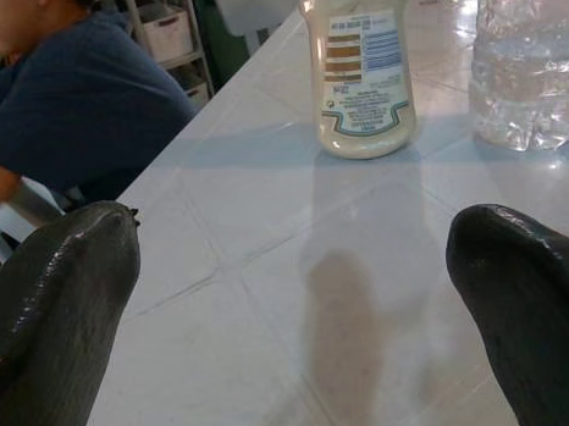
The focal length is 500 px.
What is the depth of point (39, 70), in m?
0.66
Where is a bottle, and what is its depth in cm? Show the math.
Location: (352, 6)
Endpoints: (310, 33), (402, 29)
Apparent size = sqrt((402 - 310)**2 + (33 - 29)**2) = 92 px
Actual size ~ 4.8 cm
Depth = focal length * actual size / apparent size = 500 * 4.8 / 92 = 26.1 cm
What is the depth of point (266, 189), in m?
0.29
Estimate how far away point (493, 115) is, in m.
0.27
